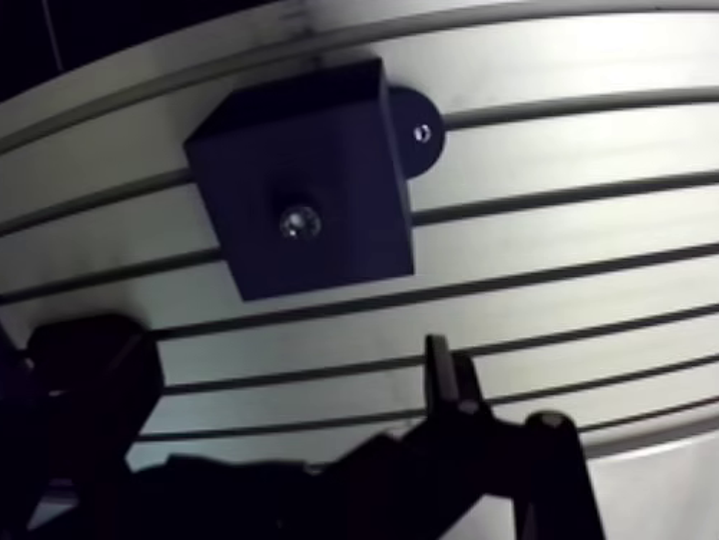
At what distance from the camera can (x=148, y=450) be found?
414 millimetres

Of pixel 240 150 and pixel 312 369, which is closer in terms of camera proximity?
pixel 240 150

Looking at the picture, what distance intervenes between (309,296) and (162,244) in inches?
3.57

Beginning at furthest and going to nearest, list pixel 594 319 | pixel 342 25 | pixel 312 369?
1. pixel 312 369
2. pixel 594 319
3. pixel 342 25

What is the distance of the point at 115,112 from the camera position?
25.8 centimetres

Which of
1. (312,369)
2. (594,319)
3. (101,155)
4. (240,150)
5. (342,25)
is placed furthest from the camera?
(312,369)

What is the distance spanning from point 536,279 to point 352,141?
166 mm

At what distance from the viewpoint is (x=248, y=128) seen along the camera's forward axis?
0.190 metres

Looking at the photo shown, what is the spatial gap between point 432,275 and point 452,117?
3.56 inches

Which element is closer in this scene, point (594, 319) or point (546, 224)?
point (546, 224)

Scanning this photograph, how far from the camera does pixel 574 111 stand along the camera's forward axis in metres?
0.252

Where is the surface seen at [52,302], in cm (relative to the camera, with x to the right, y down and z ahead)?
(-20.9, 2.0, 33.1)

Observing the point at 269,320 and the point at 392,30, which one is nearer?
the point at 392,30

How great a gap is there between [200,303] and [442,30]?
209 millimetres

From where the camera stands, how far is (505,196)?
280 mm

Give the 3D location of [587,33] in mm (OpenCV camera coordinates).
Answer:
(106, -112, 225)

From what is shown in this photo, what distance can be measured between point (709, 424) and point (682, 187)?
0.765 ft

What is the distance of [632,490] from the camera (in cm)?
41.4

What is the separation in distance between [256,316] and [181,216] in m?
0.081

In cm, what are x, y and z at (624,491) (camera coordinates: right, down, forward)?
(23.2, 19.5, 41.4)

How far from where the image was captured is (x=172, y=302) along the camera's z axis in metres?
0.326

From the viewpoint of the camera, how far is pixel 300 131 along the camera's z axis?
190 millimetres

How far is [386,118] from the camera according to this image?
0.635 feet
